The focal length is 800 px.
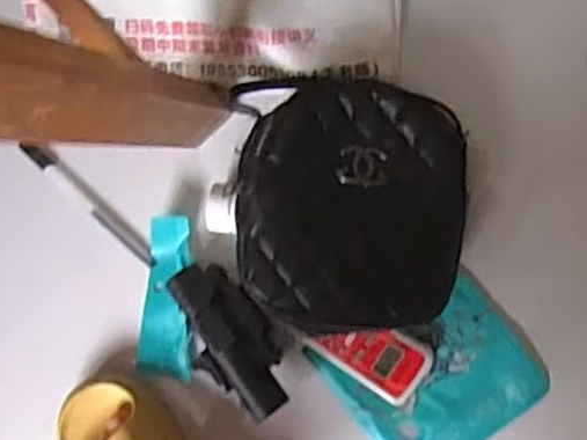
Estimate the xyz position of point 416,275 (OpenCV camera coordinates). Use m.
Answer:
(0.093, 0.042, 0.603)

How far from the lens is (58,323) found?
189.3 centimetres

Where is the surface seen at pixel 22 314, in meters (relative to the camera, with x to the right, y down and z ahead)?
(-0.598, 0.209, 1.778)

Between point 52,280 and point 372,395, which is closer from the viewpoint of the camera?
point 372,395

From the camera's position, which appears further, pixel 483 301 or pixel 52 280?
pixel 52 280

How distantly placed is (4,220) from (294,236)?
49.71 inches

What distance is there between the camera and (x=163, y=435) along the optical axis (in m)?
0.67

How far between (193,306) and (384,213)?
174 mm

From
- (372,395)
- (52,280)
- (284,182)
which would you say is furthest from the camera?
(52,280)

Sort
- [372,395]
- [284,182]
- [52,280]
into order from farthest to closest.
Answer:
[52,280]
[372,395]
[284,182]

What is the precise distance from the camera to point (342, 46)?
2.066 ft

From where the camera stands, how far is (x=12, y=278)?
1.75m

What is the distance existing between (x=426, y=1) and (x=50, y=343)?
1.47 metres

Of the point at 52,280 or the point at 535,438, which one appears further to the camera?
the point at 52,280

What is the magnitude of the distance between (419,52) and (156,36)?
0.21 m

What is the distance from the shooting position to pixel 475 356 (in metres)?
0.64

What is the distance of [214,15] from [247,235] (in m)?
0.18

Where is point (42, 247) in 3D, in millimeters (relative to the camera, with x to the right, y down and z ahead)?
(-564, 61, 1807)

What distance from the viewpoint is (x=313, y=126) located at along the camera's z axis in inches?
23.65

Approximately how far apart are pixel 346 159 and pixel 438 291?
12.2cm

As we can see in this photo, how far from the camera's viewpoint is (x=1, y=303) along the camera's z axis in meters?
1.73

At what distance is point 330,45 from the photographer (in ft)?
2.07

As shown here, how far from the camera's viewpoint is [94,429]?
684mm
